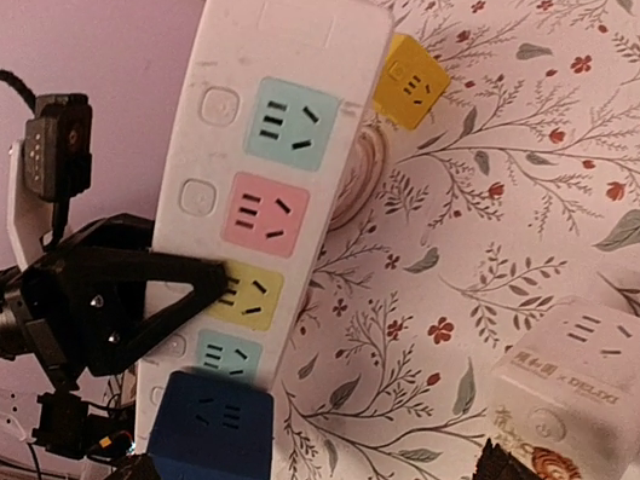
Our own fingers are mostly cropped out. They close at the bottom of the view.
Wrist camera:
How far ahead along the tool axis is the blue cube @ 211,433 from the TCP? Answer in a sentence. The axial distance from the jaws to the blue cube @ 211,433 is 69 millimeters.
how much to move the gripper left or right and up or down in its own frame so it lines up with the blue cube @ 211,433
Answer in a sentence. In the end effector's frame, pointing the fingers straight at the blue cube @ 211,433 calls for a shift of 49 millimeters to the left and 62 millimeters down.
